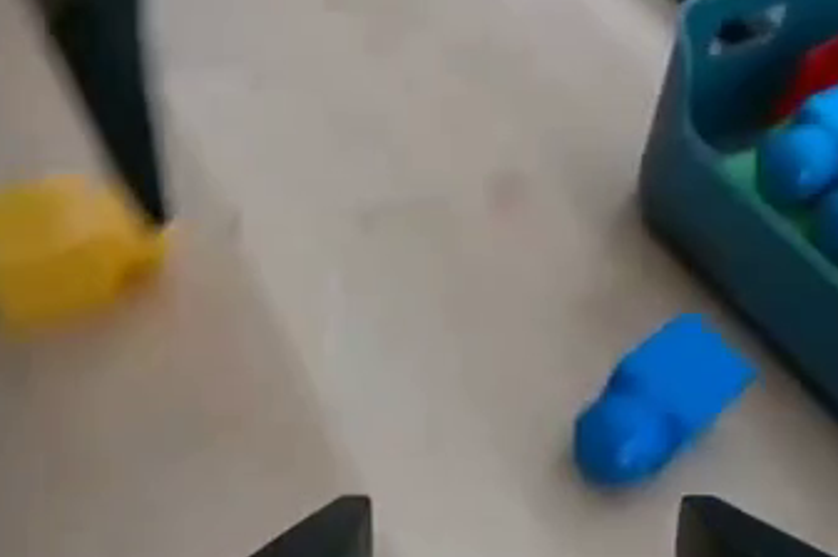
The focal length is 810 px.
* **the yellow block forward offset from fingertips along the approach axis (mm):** 149
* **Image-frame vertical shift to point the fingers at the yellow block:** up
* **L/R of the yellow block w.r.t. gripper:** left
